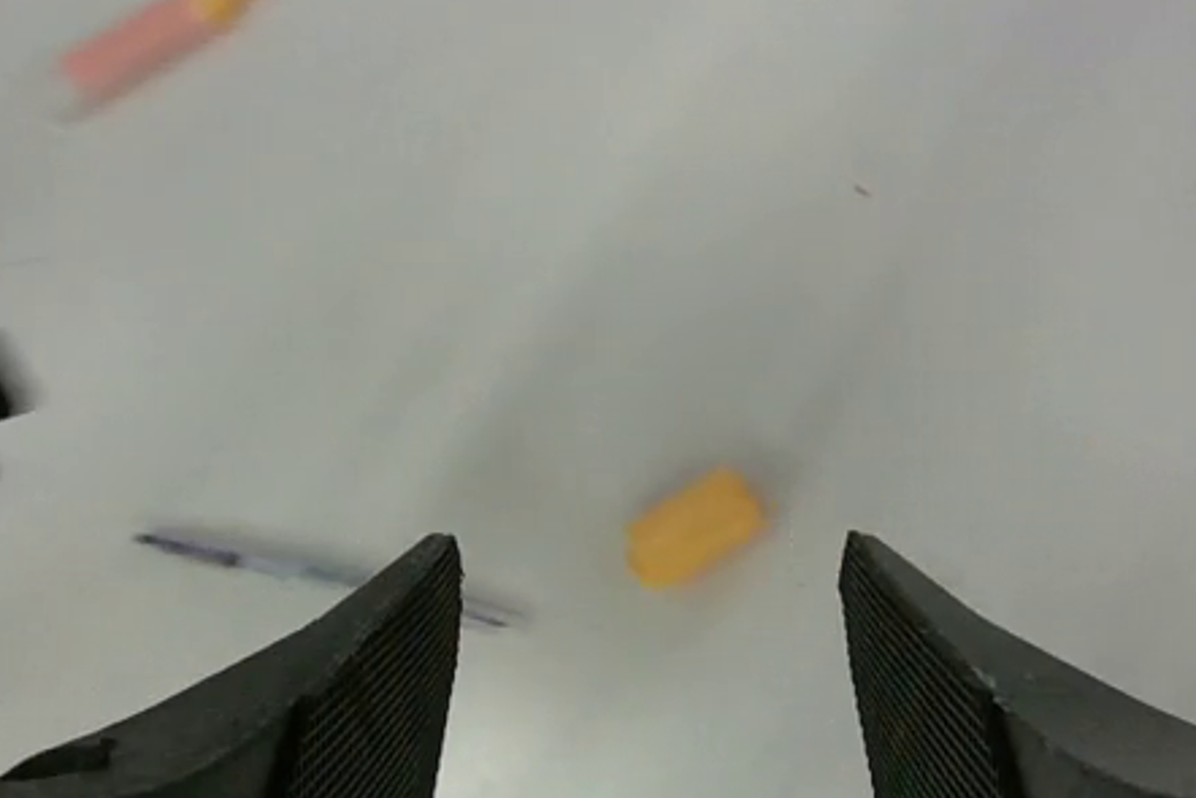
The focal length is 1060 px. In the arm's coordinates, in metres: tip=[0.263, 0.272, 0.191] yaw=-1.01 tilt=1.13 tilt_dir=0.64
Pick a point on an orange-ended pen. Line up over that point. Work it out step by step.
Orange-ended pen: at (125, 55)
Where the gripper would land: (750, 633)
Gap right in the picture ≈ -0.241 m
Gap up in the picture ≈ 0.228 m
Picture right, in the arm's axes = (cos(yaw), sin(yaw)) = (cos(-1.01), sin(-1.01)) = (0.532, -0.847)
Picture up, in the arm's axes = (-sin(yaw), cos(yaw)) = (0.847, 0.532)
Move = gap right * picture right + gap up * picture up = -0.241 * (0.532, -0.847) + 0.228 * (0.847, 0.532) = (0.065, 0.325) m
Target = tip + move = (0.263, 0.272) + (0.065, 0.325) = (0.328, 0.597) m
Length of the move = sqrt(0.065^2 + 0.325^2) = 0.331 m
Lined up to begin with (within 0.02 m)? 0.331 >= 0.02, so no
